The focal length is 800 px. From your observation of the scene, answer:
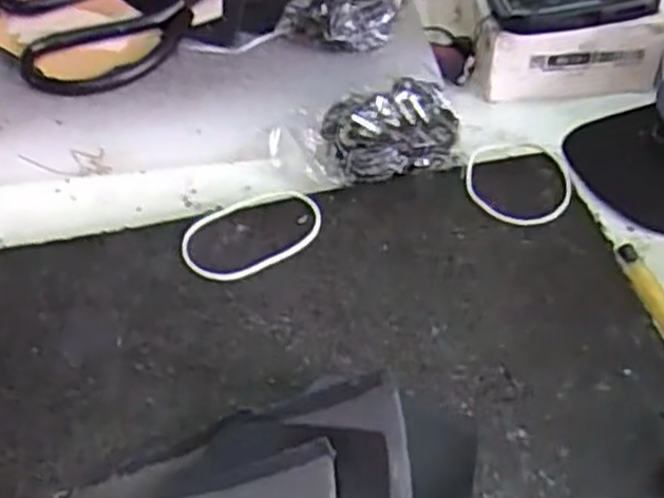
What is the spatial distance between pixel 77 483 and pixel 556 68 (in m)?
0.32

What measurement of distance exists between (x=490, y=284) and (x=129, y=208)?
7.33 inches

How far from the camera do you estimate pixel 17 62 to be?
44.9cm

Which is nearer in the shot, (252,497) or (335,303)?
(252,497)

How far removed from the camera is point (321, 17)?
449mm

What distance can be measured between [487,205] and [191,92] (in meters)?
0.18

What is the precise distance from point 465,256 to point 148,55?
8.88 inches

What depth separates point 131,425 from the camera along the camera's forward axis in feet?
0.98

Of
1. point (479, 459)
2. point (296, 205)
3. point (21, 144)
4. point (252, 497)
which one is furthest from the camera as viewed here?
point (21, 144)

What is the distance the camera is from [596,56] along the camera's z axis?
434mm

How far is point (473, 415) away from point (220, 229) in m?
0.15

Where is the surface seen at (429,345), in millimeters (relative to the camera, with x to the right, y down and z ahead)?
(38, 38, 317)

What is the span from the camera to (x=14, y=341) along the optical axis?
0.33 m

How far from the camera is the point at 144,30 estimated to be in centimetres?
46.5

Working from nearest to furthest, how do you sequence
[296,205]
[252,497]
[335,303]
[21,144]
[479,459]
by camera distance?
[252,497] < [479,459] < [335,303] < [296,205] < [21,144]

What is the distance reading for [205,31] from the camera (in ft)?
1.56

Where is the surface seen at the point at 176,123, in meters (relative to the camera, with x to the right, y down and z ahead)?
(-0.082, -0.066, 0.427)

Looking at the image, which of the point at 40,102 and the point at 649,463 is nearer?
the point at 649,463

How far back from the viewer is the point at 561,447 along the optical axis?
0.28 m

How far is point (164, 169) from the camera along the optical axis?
42.2cm

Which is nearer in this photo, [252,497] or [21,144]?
[252,497]

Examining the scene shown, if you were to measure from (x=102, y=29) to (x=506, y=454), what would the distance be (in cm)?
33.0

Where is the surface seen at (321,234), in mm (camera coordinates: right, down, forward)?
(-5, -6, 357)
